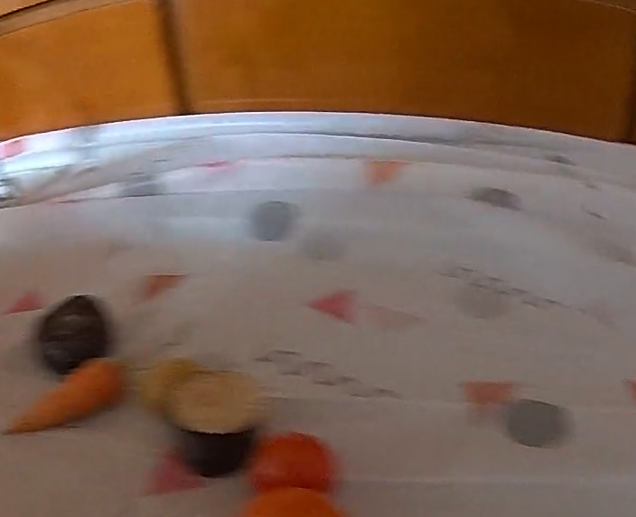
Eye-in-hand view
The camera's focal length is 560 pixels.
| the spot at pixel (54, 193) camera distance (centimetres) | 43.6 |
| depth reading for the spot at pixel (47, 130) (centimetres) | 50.9 |
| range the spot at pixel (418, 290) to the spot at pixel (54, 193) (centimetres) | 31.7 |
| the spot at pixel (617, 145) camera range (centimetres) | 41.7 |
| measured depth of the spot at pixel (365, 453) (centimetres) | 20.9 |
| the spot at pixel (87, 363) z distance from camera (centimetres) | 23.5 |
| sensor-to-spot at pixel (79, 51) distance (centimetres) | 46.3 |
